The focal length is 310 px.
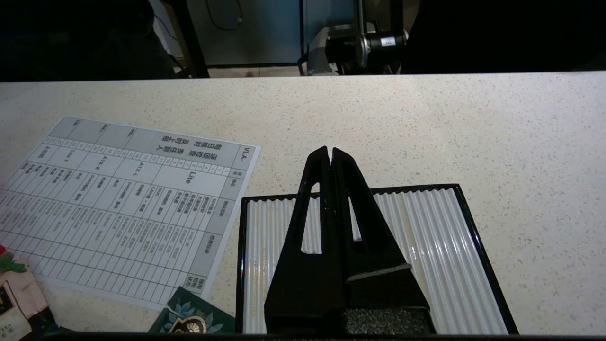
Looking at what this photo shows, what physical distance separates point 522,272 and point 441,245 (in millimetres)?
204

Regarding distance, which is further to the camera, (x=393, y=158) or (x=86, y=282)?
(x=393, y=158)

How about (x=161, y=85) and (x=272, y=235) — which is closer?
(x=272, y=235)

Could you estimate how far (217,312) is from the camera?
286 mm

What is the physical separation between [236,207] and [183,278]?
9.1 cm

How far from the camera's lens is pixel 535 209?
33.9cm

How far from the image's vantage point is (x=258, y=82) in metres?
0.461

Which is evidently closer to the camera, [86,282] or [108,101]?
[86,282]

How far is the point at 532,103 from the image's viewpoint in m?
0.431

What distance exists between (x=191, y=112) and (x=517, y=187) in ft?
1.390

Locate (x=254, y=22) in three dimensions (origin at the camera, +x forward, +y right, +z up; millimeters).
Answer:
(1578, -263, 787)

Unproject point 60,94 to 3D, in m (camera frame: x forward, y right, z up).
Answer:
(0.451, -0.364, 0.120)

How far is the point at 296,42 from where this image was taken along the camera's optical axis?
1.678m

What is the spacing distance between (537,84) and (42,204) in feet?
2.215

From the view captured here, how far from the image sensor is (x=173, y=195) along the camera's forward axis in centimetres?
35.5

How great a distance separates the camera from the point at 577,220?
13.02 inches

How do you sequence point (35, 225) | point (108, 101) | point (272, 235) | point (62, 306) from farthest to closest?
point (108, 101) > point (35, 225) > point (62, 306) > point (272, 235)

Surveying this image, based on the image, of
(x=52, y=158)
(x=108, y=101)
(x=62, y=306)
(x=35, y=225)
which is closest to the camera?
(x=62, y=306)

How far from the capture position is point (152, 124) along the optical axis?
416 millimetres

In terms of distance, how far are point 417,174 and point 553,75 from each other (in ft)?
0.983

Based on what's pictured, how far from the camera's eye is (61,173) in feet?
1.219

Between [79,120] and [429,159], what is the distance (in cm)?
47.1

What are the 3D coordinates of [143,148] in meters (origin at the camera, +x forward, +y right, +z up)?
(0.394, -0.209, 0.035)
